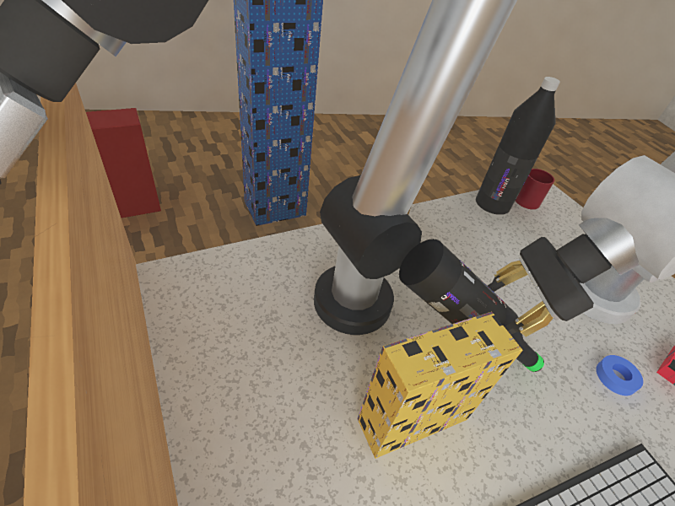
how far away is the mug at pixel (535, 189) from the camera in this shot
A rough figure will do.
100 cm
Estimate depth: the bottle at pixel (519, 149). A rough figure will do.
88 cm
Quick one: pixel (584, 474) or the box at pixel (434, 381), which is farther out from the camera?
pixel (584, 474)
Length of the straight line joining the box at pixel (434, 381) and the bottle at pixel (519, 149)? A rough figure will do.
64 cm
what depth is pixel (662, 188) at
A rough figure will do.
48 cm
Based on this photo, what's the distance between the mug at pixel (535, 189) and pixel (584, 474)? A rough figure will do.
64 cm
Find the distance between pixel (422, 314) and the camera. A rough figure will do.
76 cm
